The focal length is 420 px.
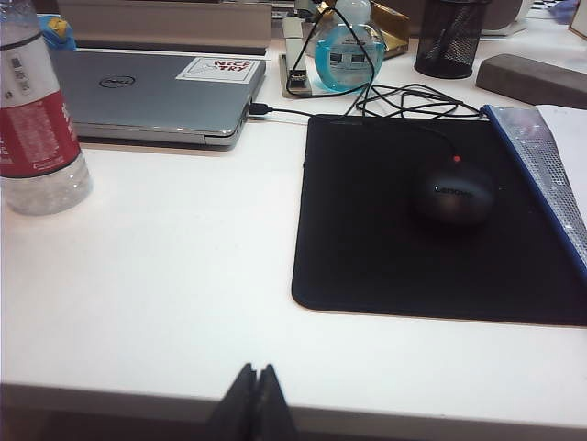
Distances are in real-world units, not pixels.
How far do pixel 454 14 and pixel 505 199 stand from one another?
1.067 ft

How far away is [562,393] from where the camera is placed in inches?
8.49

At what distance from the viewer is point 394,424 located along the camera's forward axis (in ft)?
0.685

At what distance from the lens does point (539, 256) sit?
294 mm

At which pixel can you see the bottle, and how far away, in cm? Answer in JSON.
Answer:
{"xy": [37, 129], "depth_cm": 29.2}

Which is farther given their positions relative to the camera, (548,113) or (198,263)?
(548,113)

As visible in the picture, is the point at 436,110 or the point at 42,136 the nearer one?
the point at 42,136

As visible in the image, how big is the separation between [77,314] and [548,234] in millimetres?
329

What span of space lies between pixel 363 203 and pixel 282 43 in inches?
18.69

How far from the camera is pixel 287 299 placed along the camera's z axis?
0.263m

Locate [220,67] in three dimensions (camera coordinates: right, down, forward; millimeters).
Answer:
(-102, -198, 547)

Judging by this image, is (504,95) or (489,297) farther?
(504,95)

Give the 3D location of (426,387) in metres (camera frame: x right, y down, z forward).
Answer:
(0.066, 0.087, 0.218)

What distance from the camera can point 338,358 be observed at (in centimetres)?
23.1

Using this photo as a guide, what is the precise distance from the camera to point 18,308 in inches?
10.05

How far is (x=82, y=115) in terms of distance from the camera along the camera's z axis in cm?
42.4

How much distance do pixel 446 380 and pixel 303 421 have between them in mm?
78

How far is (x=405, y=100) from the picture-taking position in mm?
525
